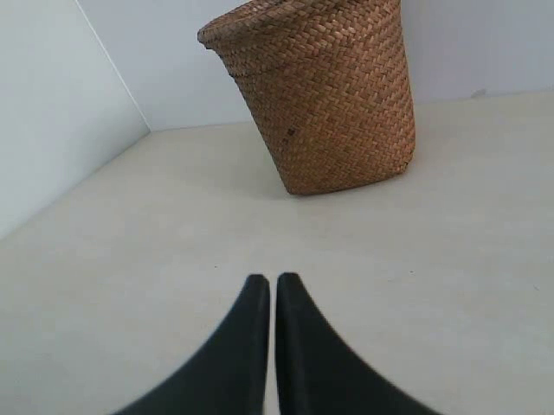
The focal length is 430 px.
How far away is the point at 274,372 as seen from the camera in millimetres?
105

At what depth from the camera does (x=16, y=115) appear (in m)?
0.915

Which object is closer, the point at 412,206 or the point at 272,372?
the point at 272,372

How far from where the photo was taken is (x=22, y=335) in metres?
0.560

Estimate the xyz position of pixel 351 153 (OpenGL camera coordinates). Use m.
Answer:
(0.091, 0.045, -0.515)

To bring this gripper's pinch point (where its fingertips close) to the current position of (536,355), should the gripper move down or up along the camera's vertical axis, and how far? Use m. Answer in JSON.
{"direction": "down", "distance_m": 0.081}

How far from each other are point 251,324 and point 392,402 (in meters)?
0.034

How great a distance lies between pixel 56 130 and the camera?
98.5 cm

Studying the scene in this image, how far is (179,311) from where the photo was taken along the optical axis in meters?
0.480

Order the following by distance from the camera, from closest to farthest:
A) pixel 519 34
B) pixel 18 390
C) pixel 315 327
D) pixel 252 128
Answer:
1. pixel 315 327
2. pixel 18 390
3. pixel 519 34
4. pixel 252 128

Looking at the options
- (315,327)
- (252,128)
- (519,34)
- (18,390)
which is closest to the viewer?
(315,327)

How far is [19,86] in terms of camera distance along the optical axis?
915mm

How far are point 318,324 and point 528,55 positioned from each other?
60.2 centimetres

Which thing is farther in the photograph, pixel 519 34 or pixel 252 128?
pixel 252 128

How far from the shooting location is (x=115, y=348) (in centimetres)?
46.6

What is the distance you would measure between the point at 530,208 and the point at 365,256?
0.529ft

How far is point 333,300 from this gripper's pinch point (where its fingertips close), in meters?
0.301

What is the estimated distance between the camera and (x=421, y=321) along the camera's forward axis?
1.153 ft

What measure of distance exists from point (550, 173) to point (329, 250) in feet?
0.789

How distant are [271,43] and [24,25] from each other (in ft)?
2.431

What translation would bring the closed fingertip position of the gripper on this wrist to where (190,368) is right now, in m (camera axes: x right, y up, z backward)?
(-0.014, 0.002, 0.048)

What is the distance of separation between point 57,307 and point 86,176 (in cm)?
52.4

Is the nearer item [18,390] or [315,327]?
[315,327]

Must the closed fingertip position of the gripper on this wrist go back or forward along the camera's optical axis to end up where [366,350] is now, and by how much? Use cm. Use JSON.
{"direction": "forward", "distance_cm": 22.7}

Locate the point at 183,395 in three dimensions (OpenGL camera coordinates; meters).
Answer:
(-0.013, -0.030, -0.063)

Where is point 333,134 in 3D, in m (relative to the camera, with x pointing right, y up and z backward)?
(0.069, 0.066, -0.501)

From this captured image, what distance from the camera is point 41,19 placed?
945mm
